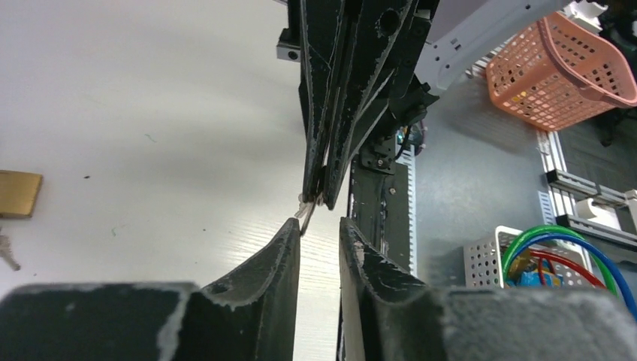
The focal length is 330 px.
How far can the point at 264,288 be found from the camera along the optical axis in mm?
73

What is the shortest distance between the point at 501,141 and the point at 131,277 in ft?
2.521

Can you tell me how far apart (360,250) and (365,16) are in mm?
88

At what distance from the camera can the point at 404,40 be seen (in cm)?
15.5

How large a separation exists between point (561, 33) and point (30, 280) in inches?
43.41

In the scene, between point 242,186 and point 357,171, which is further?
point 357,171

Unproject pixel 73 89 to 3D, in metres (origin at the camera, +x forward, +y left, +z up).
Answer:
(0.436, 0.340, 0.125)

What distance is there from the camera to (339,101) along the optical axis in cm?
13.5

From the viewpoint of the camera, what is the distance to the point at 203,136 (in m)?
0.481

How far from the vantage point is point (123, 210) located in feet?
1.326

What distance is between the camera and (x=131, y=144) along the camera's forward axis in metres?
0.438

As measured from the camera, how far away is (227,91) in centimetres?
52.6

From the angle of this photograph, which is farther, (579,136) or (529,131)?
(579,136)

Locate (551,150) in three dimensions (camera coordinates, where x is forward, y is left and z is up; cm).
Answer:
(81.6, -57.9, 8.0)

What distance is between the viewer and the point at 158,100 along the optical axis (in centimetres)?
47.6

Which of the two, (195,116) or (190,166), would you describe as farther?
(195,116)

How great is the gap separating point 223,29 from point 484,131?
1.938ft
